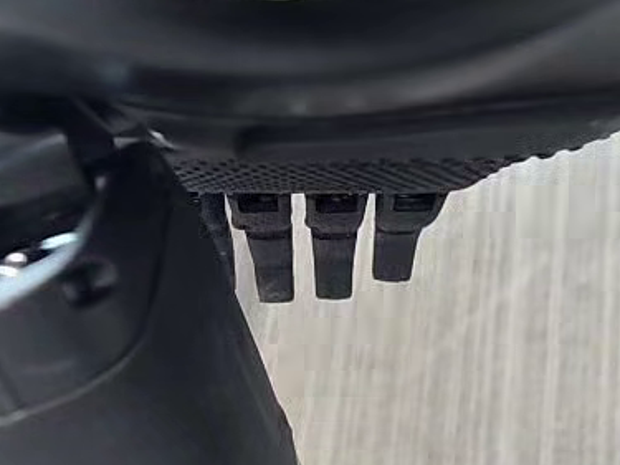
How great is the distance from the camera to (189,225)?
0.216 feet

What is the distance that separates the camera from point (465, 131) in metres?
0.066

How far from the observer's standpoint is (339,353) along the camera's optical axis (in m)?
0.862

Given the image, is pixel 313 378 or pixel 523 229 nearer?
pixel 523 229

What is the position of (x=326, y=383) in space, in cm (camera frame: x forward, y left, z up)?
(86.7, -2.9, -26.0)

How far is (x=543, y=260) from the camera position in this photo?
62.1cm

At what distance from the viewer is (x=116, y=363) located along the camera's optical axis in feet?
0.177

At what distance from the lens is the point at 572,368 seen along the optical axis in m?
0.563

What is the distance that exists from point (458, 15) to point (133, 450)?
0.195 ft

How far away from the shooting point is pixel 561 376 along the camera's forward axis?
0.570 m

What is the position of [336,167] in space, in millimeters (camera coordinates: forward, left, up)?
(83, -4, 11)

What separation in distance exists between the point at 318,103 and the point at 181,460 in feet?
0.152

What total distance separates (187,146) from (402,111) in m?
0.028

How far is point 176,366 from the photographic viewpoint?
0.197ft

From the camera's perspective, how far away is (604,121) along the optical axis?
6.6 cm

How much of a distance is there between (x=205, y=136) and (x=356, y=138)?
19 millimetres

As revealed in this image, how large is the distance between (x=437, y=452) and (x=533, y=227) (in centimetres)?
31.8

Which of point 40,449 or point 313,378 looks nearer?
point 40,449

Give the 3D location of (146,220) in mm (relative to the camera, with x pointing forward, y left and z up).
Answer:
(59, 19, 1)

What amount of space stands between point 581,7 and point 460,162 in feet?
0.109

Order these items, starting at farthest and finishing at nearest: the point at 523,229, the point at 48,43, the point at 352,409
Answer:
1. the point at 352,409
2. the point at 523,229
3. the point at 48,43

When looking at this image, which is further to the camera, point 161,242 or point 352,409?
point 352,409

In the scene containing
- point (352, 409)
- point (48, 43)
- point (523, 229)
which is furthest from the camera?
point (352, 409)
